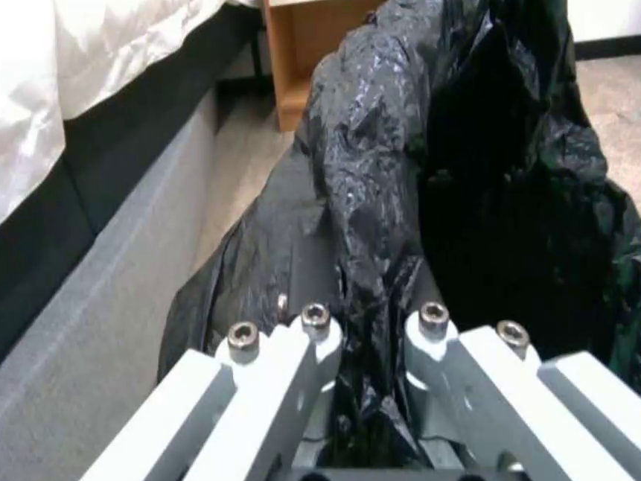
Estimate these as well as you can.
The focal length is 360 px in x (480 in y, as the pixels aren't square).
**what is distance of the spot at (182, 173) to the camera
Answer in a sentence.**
The depth is 65.5 cm.

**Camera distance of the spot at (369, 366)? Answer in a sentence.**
The depth is 9.6 cm.

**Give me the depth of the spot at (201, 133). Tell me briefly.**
Estimated at 80.5 cm.

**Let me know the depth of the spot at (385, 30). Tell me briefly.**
Roughly 13.8 cm.

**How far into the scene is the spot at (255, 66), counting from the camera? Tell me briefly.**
Close to 131.5 cm.

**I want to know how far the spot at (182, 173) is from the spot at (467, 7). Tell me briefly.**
About 59.6 cm.

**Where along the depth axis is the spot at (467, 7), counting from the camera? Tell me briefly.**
Depth: 14.8 cm.

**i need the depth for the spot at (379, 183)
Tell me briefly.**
11.2 cm, roughly.

